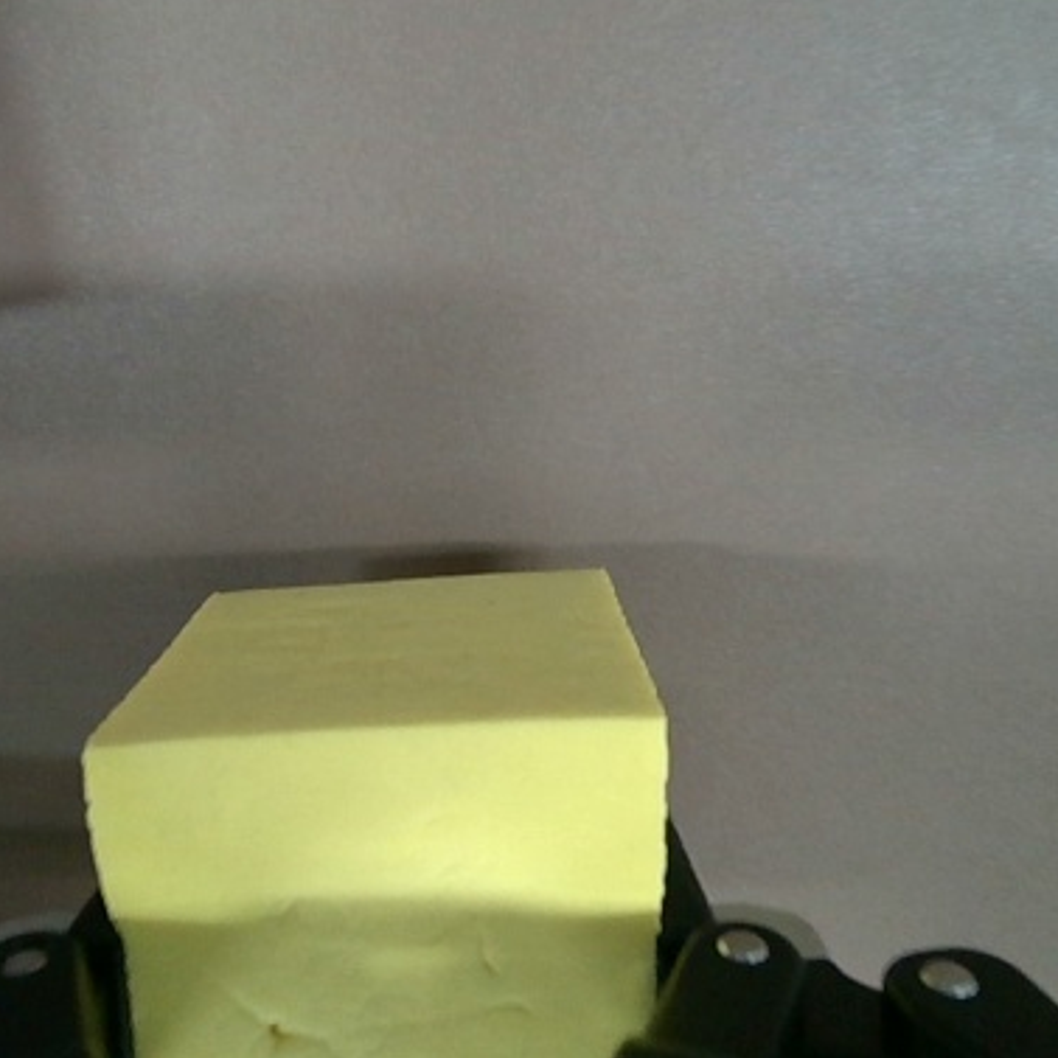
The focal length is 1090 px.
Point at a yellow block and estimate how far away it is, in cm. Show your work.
Pixel: (374, 798)
Opposite edges: (94, 843), (660, 843)
Size in pixels = 660 − 94 = 566 px
Real size ≈ 6.1 cm
Depth = focal length × real size ÷ size in pixels = 1090 × 6.1 ÷ 566 = 11.7 cm
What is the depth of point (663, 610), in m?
0.202
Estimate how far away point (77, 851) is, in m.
0.218
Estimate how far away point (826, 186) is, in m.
0.187
